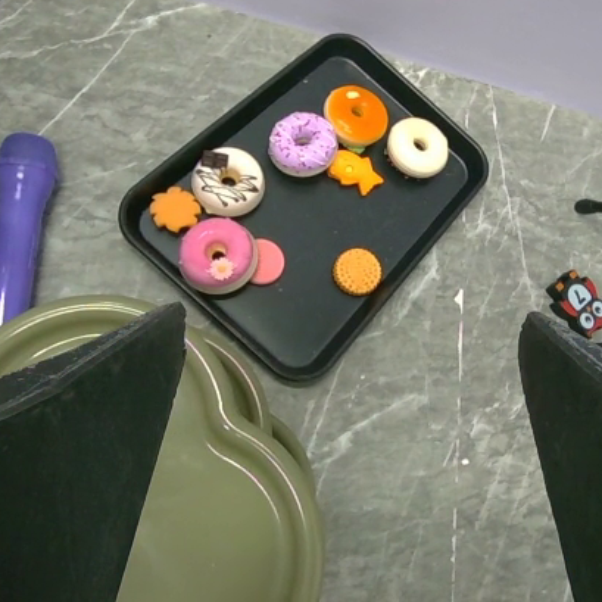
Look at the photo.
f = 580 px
**Question:** Once the picture is given a quarter turn to the left, is the pink donut near column 217, row 249 positioned lower or higher than the orange donut near column 353, row 109?
**Answer:** lower

**Question:** If the picture were rotated 90 degrees to the right, would the orange donut near column 353, row 109 sit below or above the pink donut near column 217, row 249?
**Answer:** below

